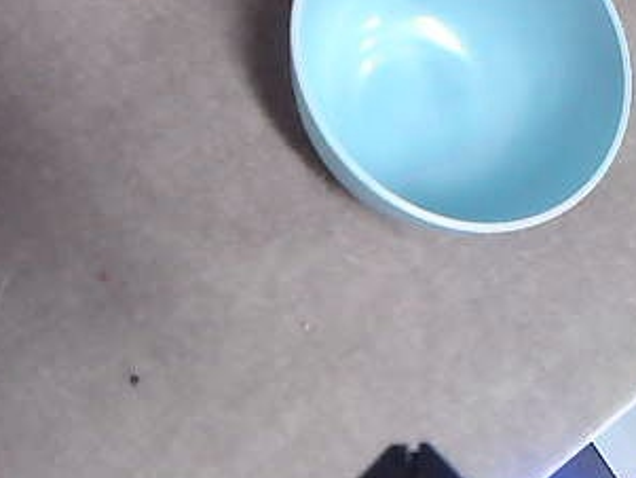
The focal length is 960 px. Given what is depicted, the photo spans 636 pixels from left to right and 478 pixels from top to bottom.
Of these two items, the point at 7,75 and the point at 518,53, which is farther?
the point at 518,53

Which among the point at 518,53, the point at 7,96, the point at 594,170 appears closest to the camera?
the point at 594,170

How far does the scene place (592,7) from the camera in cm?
33.7

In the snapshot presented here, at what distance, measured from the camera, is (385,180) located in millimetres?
351

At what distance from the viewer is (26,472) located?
30.7 cm

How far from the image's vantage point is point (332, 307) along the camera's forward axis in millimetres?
342

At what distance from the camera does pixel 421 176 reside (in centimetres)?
35.5

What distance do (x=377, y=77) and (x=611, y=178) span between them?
0.344 feet

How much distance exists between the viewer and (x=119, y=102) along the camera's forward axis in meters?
0.344

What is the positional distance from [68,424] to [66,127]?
100 mm

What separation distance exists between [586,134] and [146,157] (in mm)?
153

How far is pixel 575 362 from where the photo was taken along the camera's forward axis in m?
0.357

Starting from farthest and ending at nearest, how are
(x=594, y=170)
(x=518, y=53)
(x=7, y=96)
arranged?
(x=518, y=53), (x=7, y=96), (x=594, y=170)

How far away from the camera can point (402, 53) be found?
1.198 ft

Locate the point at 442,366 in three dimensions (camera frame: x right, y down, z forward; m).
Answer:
(0.045, 0.047, 0.345)

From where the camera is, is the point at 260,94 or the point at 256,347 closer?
the point at 256,347

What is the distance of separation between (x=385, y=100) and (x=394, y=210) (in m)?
0.069

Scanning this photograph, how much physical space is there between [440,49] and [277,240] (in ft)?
0.321

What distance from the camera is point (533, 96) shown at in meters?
0.357

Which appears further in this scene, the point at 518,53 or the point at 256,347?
the point at 518,53

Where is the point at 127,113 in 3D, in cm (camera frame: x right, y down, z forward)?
(-6.5, -4.3, 34.4)

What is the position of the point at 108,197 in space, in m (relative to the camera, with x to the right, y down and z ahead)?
(-0.070, -0.014, 0.335)

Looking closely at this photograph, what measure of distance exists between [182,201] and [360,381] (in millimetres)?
88
